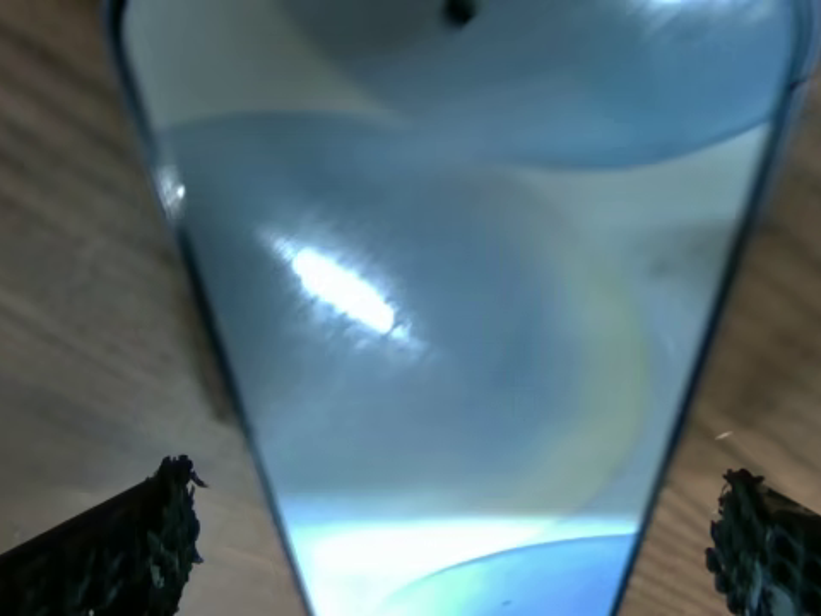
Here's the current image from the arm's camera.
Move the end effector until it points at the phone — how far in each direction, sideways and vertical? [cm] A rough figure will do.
Adjust 0 centimetres to the right and 5 centimetres up.
